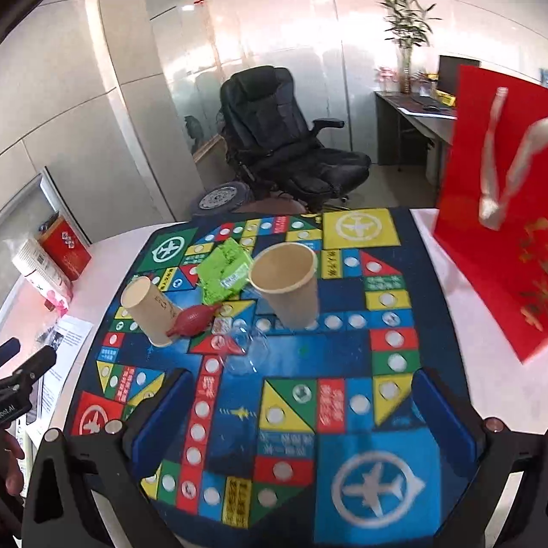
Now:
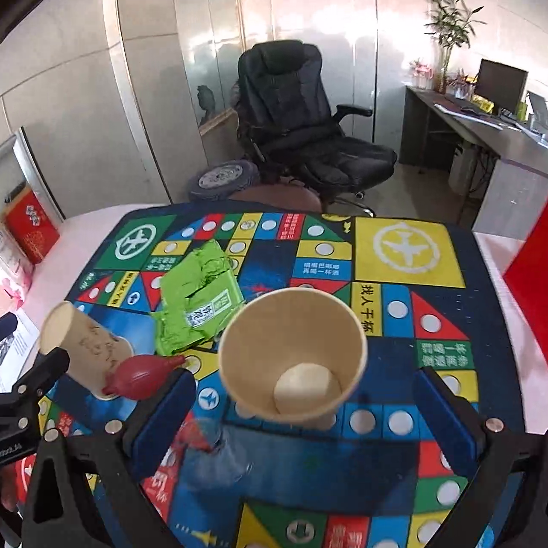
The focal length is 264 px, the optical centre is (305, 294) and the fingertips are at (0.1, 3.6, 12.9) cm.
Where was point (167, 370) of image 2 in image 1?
[211, 313]
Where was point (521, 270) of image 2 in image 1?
[440, 226]
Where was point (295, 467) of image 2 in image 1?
[294, 353]
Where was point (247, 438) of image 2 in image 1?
[264, 341]
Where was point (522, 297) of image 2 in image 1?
[448, 245]
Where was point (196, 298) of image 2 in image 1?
[225, 271]
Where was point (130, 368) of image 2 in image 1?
[186, 314]
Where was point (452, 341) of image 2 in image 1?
[388, 275]
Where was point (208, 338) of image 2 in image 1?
[236, 292]
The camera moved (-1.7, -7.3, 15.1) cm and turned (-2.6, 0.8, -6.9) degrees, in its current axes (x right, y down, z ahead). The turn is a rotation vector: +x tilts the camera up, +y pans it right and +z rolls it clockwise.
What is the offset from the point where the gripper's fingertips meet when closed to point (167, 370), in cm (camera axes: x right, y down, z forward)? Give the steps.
Match in image 1: (211, 313)
Lens distortion: too large to triangulate
Estimated depth ≈ 19.6 cm
Right of the camera ≈ -11.7 cm
Down from the camera ≈ 6.5 cm
Offset = (right, down, depth) - fingertips = (-11.7, 6.5, 19.6) - (0.1, 3.6, 12.9) = (-11.8, 2.9, 6.7) cm
Between the fingers? no
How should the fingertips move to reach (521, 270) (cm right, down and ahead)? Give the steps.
Match in image 1: (440, 226)
Lens distortion: too large to triangulate
Estimated depth ≈ 21.9 cm
Right of the camera ≈ 24.0 cm
Down from the camera ≈ -2.7 cm
Offset = (right, down, depth) - fingertips = (24.0, -2.7, 21.9) - (0.1, 3.6, 12.9) = (23.9, -6.3, 9.0) cm
Between the fingers? no
